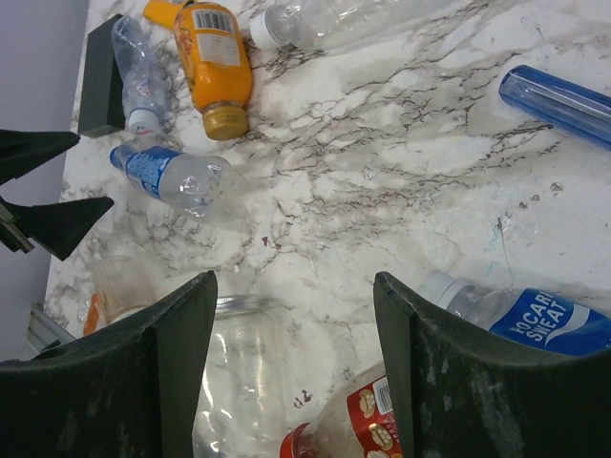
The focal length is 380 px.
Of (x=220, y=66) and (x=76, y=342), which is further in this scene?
(x=220, y=66)

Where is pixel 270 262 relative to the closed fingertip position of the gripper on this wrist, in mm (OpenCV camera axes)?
(-28, 8, 186)

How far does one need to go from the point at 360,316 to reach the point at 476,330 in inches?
7.63

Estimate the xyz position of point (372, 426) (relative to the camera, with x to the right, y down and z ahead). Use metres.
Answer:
(0.035, 0.108, 0.205)

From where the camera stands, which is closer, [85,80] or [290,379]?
[290,379]

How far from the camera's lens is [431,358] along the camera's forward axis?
0.080m

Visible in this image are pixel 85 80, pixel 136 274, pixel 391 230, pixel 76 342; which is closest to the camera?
pixel 76 342

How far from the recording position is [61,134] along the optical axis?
330mm

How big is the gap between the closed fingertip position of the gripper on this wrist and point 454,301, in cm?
9.7

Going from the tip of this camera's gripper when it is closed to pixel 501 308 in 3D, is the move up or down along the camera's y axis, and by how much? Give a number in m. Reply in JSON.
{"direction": "down", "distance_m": 0.019}

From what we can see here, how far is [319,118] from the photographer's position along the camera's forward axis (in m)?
0.315

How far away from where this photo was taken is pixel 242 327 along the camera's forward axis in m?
0.350

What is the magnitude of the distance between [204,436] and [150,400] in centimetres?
33.4

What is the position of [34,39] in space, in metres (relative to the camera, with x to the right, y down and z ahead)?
(-0.468, -0.329, 0.632)

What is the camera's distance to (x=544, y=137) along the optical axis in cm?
21.3

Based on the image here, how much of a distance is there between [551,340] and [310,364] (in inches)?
7.20

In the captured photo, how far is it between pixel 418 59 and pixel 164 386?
0.262 m

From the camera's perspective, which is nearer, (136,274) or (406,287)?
(406,287)

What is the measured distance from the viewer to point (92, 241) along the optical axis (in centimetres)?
56.1

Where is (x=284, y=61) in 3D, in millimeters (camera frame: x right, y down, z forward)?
(-23, -158, 347)

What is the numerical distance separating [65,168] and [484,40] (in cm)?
68.0

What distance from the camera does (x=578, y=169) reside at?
0.202m

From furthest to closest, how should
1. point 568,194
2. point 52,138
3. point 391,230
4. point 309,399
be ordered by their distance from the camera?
point 52,138, point 309,399, point 391,230, point 568,194

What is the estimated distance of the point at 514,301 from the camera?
18.5 cm

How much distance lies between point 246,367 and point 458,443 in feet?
0.976

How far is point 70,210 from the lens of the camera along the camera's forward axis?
15.63 inches

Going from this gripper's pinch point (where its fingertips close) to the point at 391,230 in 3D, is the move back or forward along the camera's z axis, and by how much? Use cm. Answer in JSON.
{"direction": "forward", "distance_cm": 11.7}
